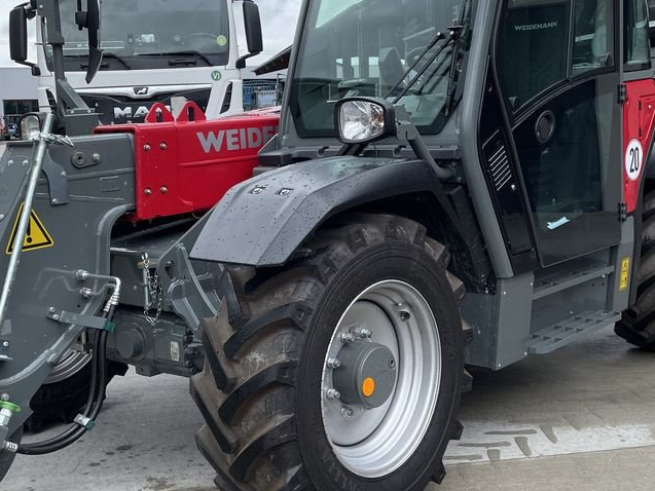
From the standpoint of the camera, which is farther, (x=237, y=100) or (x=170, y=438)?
(x=237, y=100)

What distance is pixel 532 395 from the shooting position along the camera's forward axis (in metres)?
4.69

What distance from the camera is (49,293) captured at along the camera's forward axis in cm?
324

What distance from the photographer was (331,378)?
3224 millimetres

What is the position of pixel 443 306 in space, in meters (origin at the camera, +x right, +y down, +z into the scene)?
(0.40, 0.21, 3.39)

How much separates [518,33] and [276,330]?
1698 mm

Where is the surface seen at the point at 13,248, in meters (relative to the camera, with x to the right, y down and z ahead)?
(-0.99, 0.01, 3.06)

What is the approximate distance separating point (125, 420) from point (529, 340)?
189cm

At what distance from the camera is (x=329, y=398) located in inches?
127

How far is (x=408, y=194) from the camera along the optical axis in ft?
11.6

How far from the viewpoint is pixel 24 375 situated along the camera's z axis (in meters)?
3.04

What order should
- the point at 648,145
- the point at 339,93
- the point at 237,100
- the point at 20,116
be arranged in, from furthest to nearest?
the point at 237,100 > the point at 648,145 > the point at 339,93 > the point at 20,116

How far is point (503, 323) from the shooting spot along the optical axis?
12.4 ft

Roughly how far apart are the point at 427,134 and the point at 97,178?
4.05ft

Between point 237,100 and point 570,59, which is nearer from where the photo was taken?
point 570,59

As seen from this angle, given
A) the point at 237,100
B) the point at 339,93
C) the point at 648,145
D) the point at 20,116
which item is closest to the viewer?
the point at 20,116

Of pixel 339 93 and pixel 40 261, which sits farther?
pixel 339 93

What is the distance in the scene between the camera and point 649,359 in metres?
5.29

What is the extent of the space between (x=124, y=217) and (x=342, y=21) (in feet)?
4.27

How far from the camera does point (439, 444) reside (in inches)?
134

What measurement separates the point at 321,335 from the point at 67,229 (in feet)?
3.27

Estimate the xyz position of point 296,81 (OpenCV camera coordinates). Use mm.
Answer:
(-135, -720, 4259)

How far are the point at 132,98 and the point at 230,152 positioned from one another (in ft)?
21.0
